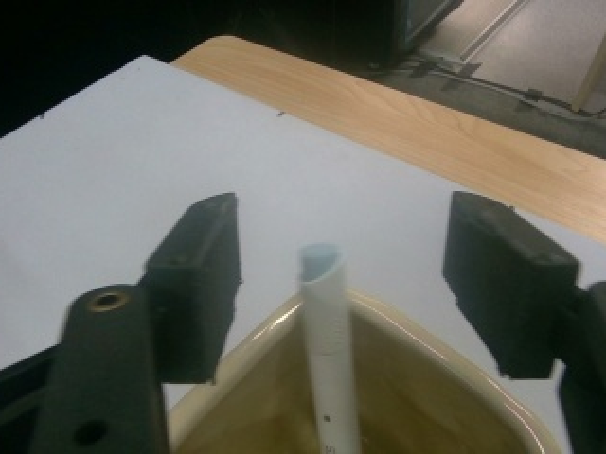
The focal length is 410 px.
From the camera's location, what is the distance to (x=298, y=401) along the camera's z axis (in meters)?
0.155

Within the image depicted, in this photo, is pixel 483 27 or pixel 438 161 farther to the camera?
pixel 483 27

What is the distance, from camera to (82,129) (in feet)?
1.215

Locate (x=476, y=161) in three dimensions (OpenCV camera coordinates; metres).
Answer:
(0.139, -0.052, 0.325)

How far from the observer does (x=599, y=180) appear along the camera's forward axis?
0.300 m

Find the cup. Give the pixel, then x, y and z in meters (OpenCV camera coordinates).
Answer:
(425, 398), at (0.038, 0.053, 0.125)

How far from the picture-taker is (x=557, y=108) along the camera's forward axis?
136.8 centimetres

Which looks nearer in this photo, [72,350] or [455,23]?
[72,350]

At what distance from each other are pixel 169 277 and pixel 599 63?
1.574m

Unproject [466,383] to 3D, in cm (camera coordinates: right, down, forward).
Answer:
(4.1, 3.9, 10.2)

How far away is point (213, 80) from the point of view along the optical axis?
43.2 centimetres

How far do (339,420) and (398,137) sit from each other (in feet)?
0.918

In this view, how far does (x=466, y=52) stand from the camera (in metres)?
1.626

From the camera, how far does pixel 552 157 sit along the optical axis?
319 millimetres

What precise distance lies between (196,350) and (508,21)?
83.61 inches

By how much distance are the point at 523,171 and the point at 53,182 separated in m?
0.369

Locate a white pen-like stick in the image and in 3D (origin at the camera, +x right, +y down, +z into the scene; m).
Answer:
[330,349], at (0.007, 0.033, 0.110)

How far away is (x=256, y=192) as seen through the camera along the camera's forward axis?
11.74 inches

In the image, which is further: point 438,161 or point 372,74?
point 372,74
